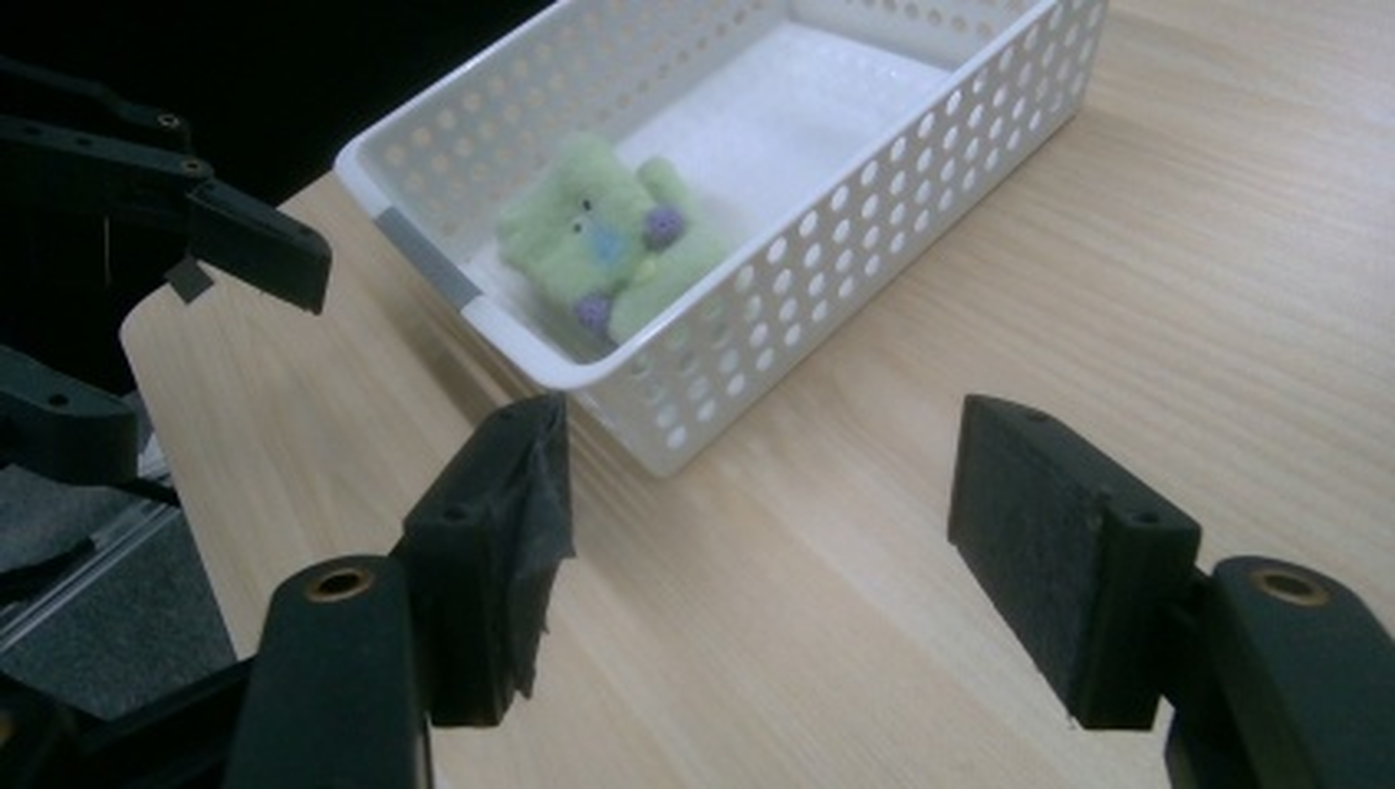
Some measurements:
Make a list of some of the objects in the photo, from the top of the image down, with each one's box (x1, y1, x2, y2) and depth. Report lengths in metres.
- white plastic basket: [336, 0, 1105, 477], 0.366 m
- green plush toy: [497, 135, 724, 342], 0.294 m

